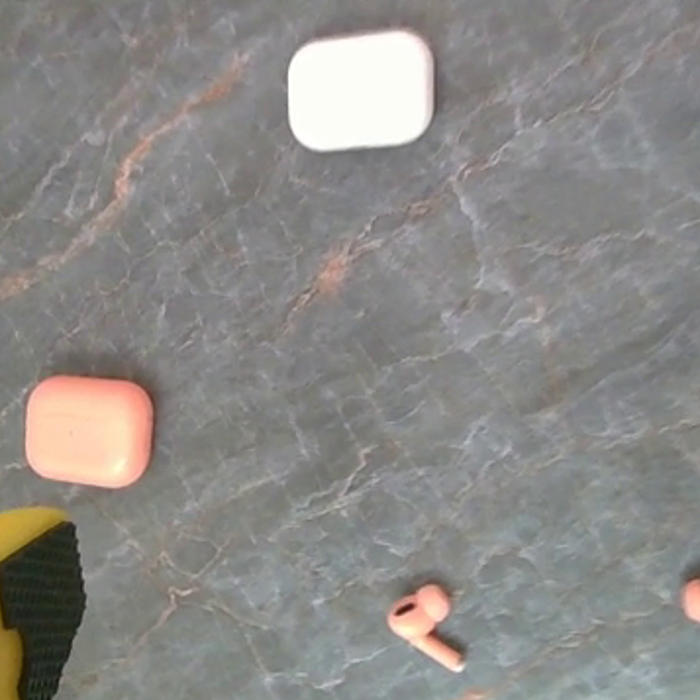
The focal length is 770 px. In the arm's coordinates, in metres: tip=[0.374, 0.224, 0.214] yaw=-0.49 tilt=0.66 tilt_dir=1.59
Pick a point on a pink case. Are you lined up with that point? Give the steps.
Pink case: pixel (87, 424)
Going straight down, the gripper lands at: (588, 411)
Offset right in the picture ≈ -0.202 m
Offset up in the picture ≈ -0.009 m
Picture right, in the arm's axes = (cos(yaw), sin(yaw)) = (cos(-0.49), sin(-0.49)) = (0.882, -0.471)
Picture up, in the arm's axes = (-sin(yaw), cos(yaw)) = (0.471, 0.882)
Move = offset right × picture right + offset up × picture up = -0.202 × (0.882, -0.471) + (-0.009) × (0.471, 0.882) = (-0.182, 0.087) m
Target = tip + move = (0.374, 0.224) + (-0.182, 0.087) = (0.192, 0.311) m
Length of the move = √((-0.182)² + 0.087²) = 0.202 m
Lined up (within 0.02 m)? 0.202 ≥ 0.02, so no
